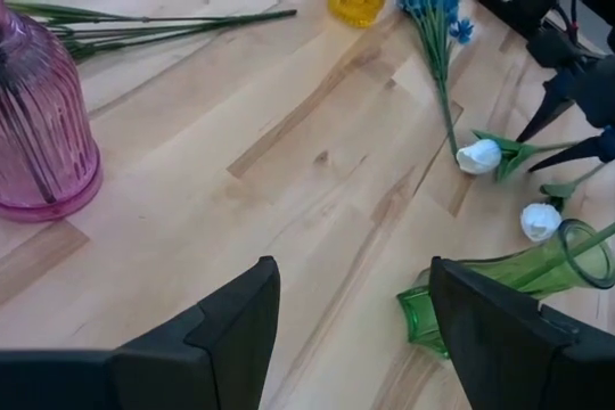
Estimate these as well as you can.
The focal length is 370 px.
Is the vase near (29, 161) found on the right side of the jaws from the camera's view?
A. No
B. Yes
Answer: A.
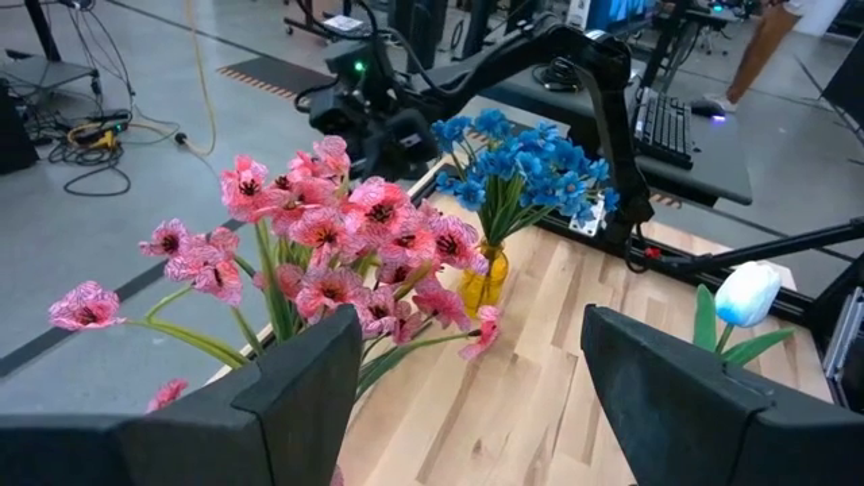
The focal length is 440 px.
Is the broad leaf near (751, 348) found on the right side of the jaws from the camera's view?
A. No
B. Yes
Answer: B.
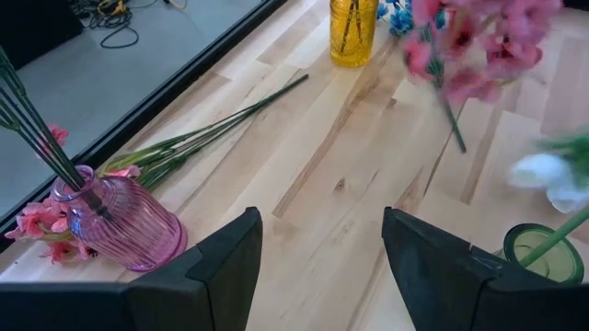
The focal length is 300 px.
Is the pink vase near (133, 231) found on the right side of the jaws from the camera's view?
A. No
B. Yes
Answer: A.
